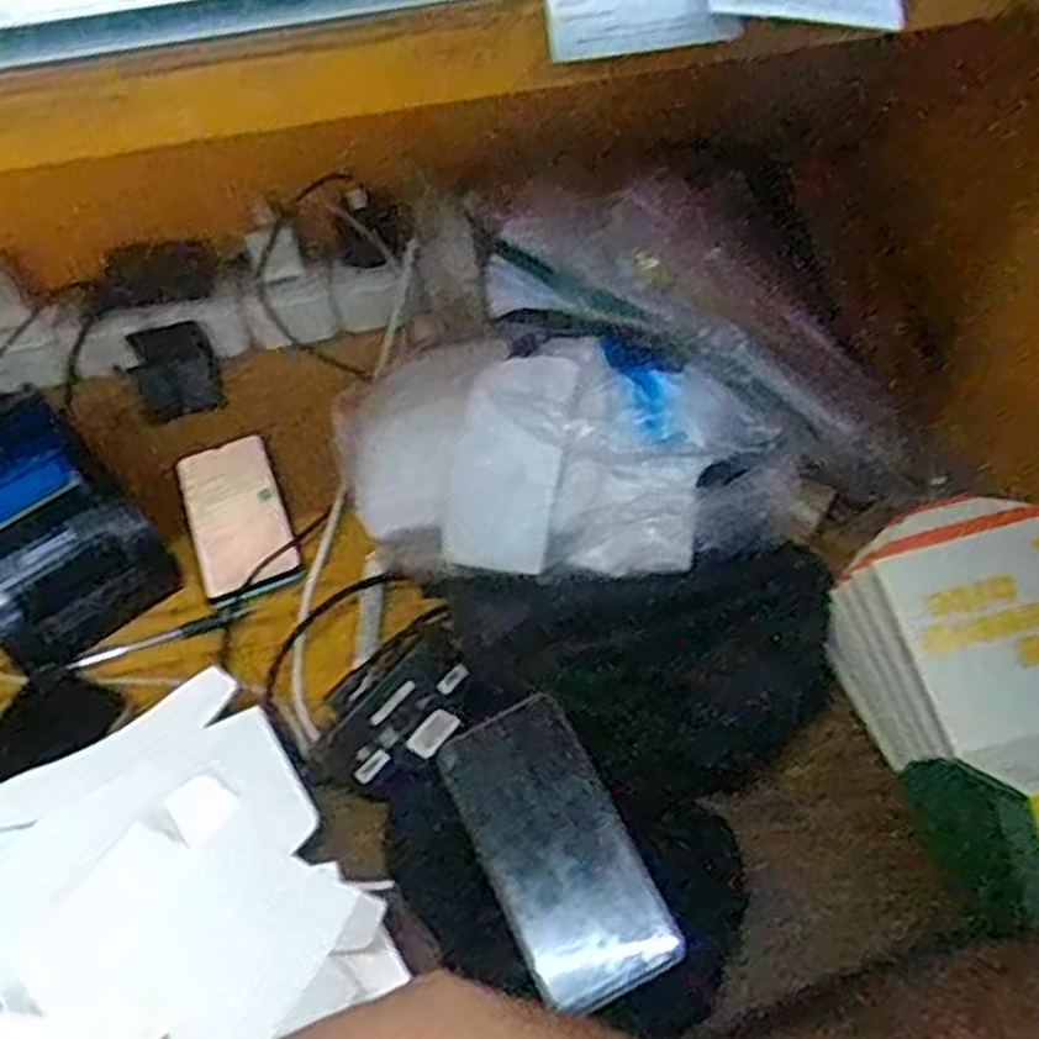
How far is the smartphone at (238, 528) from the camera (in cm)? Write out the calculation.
Edges: (214, 447), (256, 588)
True size across the view ≈ 11.3 cm
Size in pixels = √((256 - 214)² + (588 - 447)²) = 147 px
Focal length ≈ 980 px
Depth = focal length · true size / size in pixels = 980 · 11.3 / 147 = 75.3 cm
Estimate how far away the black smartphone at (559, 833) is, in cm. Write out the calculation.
Edges: (484, 720), (626, 993)
True size across the view ≈ 16.9 cm
Size in pixels = √((626 - 484)² + (993 - 720)²) = 308 px
Depth = focal length · true size / size in pixels = 980 · 16.9 / 308 = 53.8 cm
